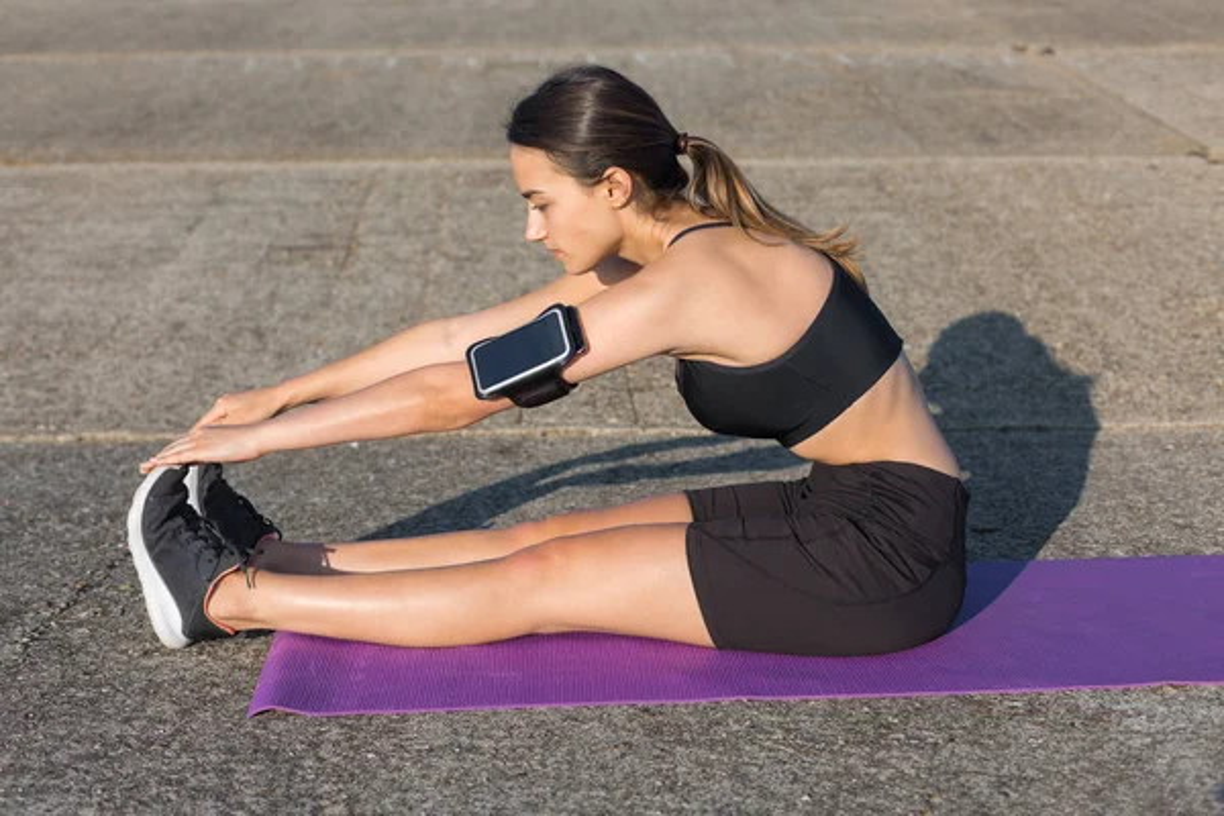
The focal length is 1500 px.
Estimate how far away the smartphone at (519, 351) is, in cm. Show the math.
Edge pixels: (473, 391), (584, 338)
Actual span across the view ≈ 26.4 cm
Apparent span = √((584 - 473)² + (391 - 338)²) = 123 px
Distance from the camera = focal length × actual span / apparent span = 1500 × 26.4 / 123 = 322.0 cm
